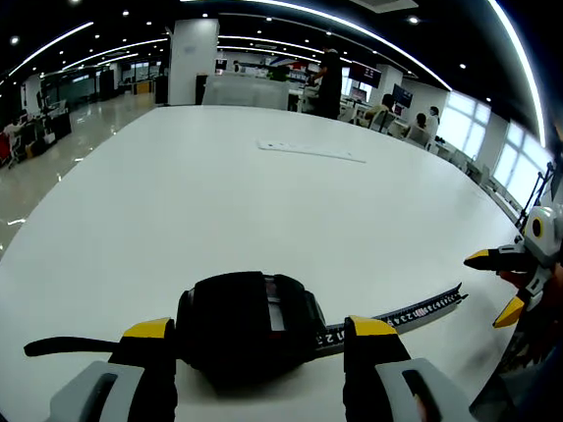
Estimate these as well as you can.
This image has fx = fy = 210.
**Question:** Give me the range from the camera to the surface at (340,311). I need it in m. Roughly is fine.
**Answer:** Approximately 0.18 metres.

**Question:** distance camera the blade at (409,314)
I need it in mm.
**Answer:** Approximately 172 millimetres.

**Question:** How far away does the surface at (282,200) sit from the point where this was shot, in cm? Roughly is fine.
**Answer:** Approximately 31 centimetres.

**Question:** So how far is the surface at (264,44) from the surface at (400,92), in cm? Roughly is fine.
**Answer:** Approximately 444 centimetres.

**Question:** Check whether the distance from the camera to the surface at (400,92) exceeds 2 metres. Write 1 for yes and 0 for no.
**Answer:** 1

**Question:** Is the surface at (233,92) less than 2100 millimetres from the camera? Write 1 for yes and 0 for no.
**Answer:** 1

